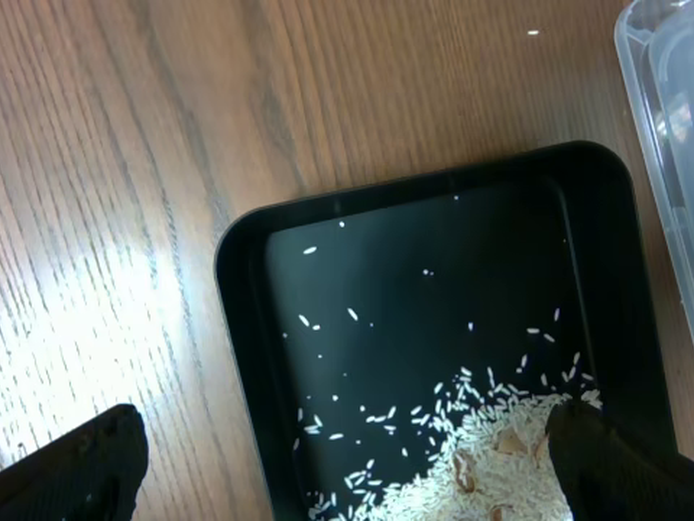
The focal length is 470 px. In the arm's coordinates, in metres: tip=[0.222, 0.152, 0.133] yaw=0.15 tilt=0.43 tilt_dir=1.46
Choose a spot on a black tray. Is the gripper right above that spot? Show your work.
Black tray: at (519, 226)
Spot straight below the gripper: (310, 316)
Gap right in the image ≈ 0.108 m
Gap up in the image ≈ 0.046 m
Image right, in the arm's axes = (cos(yaw), sin(yaw)) = (cos(0.15), sin(0.15)) = (0.989, 0.149)
Image up, in the arm's axes = (-sin(yaw), cos(yaw)) = (-0.149, 0.989)
Move = gap right × image right + gap up × image up = 0.108 × (0.989, 0.149) + 0.046 × (-0.149, 0.989) = (0.100, 0.062) m
New position = tip + move = (0.222, 0.152) + (0.100, 0.062) = (0.322, 0.214) m
Length of the move = √(0.100² + 0.062²) = 0.118 m
Lined up (within 0.02 m)? 0.118 ≥ 0.02, so no
